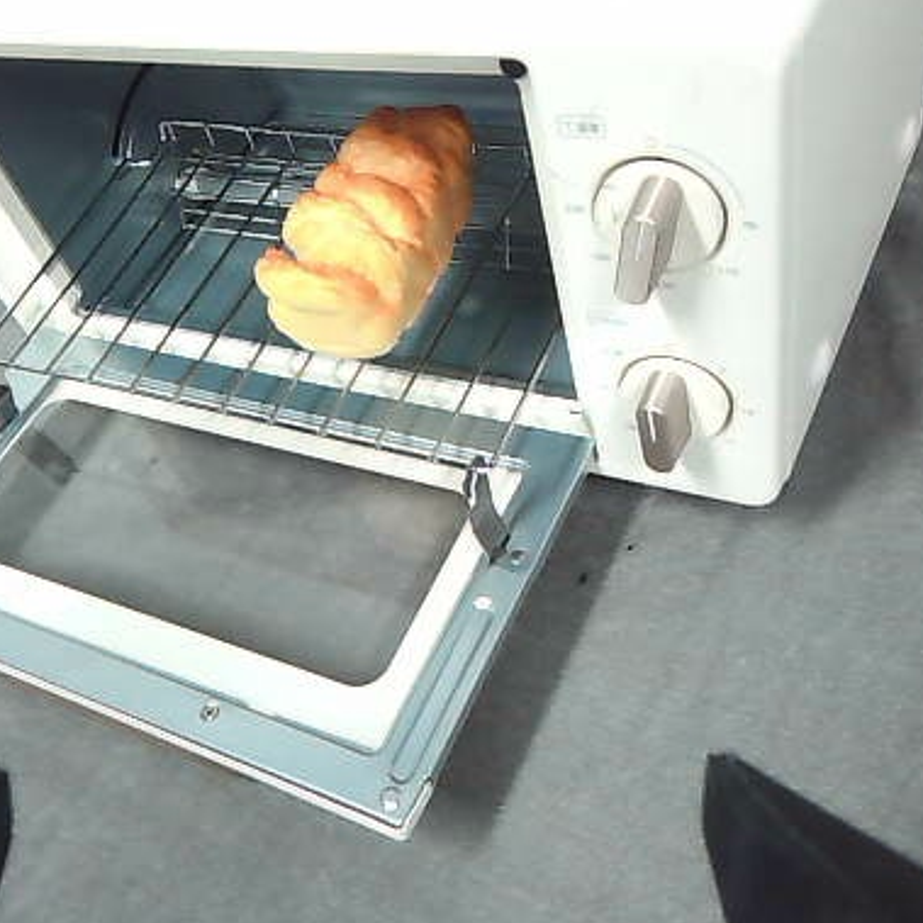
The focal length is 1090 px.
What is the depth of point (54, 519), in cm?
52.5
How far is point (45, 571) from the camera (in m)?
0.51
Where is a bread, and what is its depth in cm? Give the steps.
Location: (371, 235)
Edges: (315, 187), (444, 267)
Size in pixels = sqrt((444 - 315)^2 + (267 - 187)^2) = 152 px
Physical size: about 5.6 cm
Distance = focal length * physical size / size in pixels = 1090 * 5.6 / 152 = 40.2 cm
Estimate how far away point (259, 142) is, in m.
0.58
